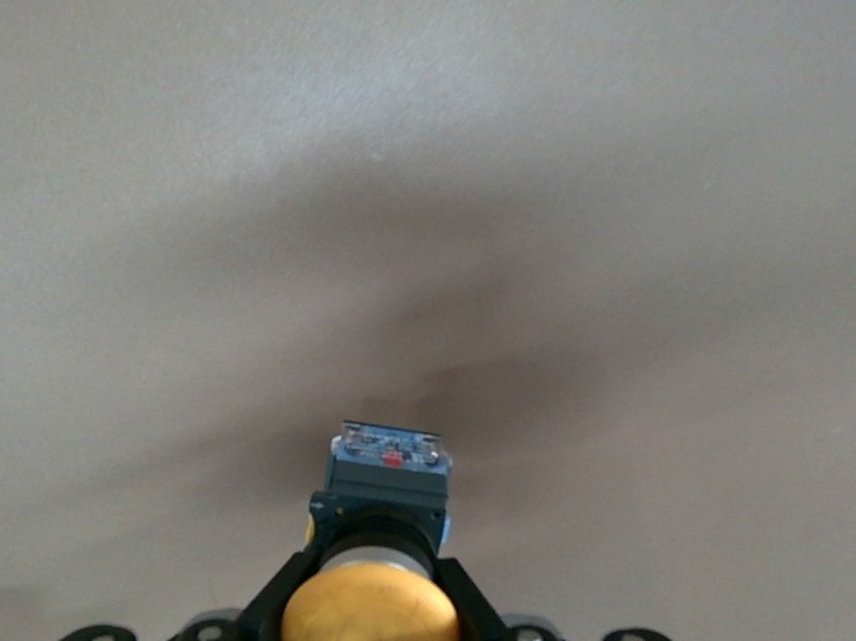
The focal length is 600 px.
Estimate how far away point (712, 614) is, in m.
0.252
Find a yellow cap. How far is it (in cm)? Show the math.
Position in the image: (369, 629)
Edges: (282, 639), (458, 639)
Apparent size = 458 − 282 = 176 px
True size ≈ 3.5 cm
Distance from the camera = focal length × true size / apparent size = 600 × 3.5 / 176 = 11.9 cm
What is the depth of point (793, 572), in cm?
24.6
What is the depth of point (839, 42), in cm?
18.2
